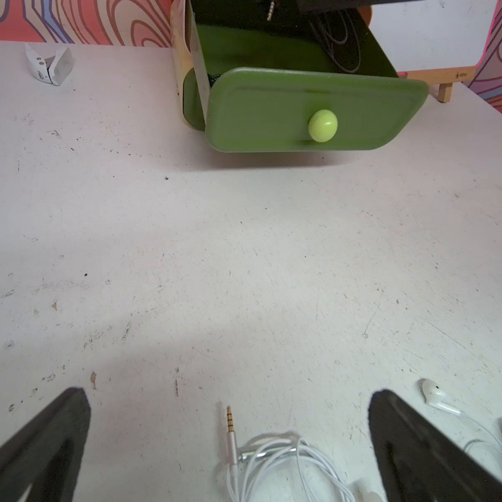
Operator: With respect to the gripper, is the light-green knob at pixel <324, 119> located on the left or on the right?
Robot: right
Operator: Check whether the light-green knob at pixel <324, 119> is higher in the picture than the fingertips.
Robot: yes
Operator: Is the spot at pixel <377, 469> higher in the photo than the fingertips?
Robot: no
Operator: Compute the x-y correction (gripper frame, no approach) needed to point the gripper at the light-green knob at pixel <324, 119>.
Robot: 7.3cm right / 7.1cm up
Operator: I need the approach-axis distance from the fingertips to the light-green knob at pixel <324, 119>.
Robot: 18.7cm
